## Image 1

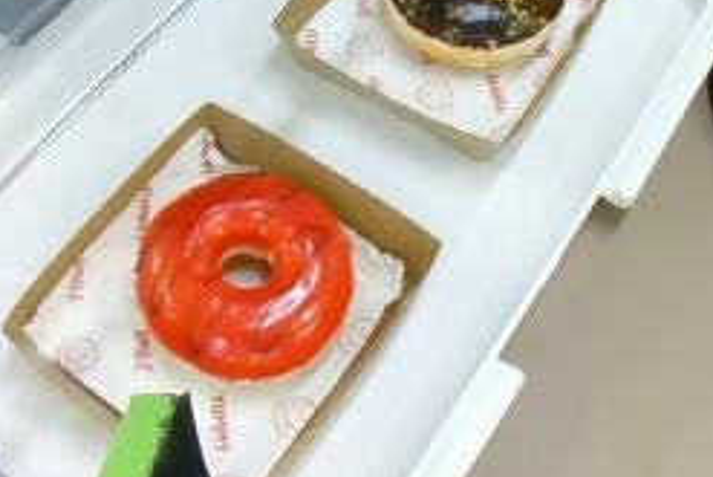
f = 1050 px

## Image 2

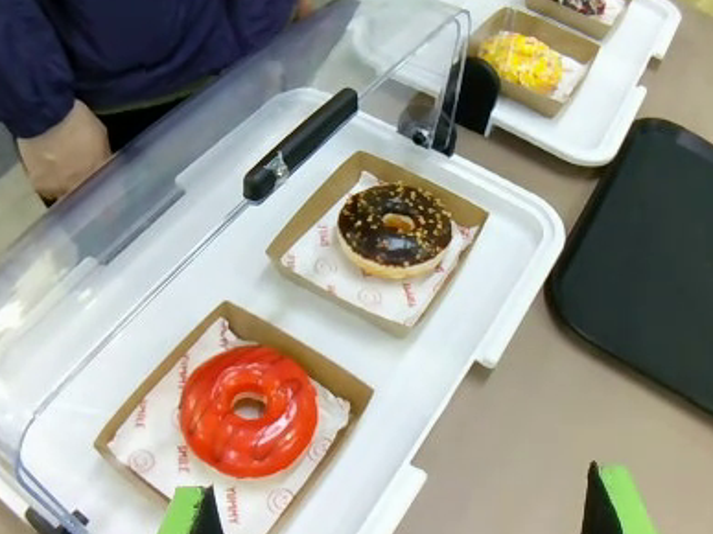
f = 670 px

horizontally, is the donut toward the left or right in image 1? Left.
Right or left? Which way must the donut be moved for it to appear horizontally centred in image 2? Right.
